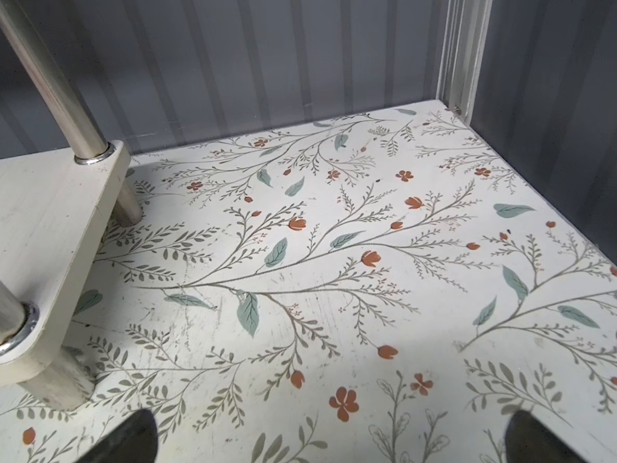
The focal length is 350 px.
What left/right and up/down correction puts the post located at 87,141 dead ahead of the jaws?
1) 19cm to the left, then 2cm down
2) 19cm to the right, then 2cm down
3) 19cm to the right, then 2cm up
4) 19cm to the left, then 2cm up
4) 19cm to the left, then 2cm up
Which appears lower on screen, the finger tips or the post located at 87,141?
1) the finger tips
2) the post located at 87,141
1) the finger tips
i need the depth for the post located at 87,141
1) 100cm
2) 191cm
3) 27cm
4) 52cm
3) 27cm
